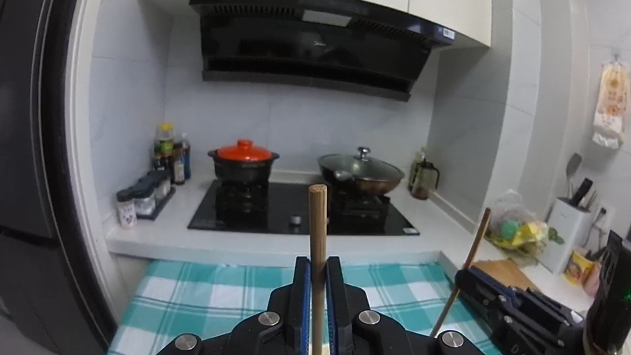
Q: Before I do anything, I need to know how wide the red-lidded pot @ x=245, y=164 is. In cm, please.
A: Probably around 19.6 cm.
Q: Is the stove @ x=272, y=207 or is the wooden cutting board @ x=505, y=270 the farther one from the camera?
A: The stove, it's more distant.
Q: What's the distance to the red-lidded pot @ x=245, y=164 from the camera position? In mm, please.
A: It's roughly 830 mm from the lens.
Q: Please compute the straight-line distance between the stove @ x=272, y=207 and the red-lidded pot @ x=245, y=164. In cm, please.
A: My estimate is 18.4 cm.
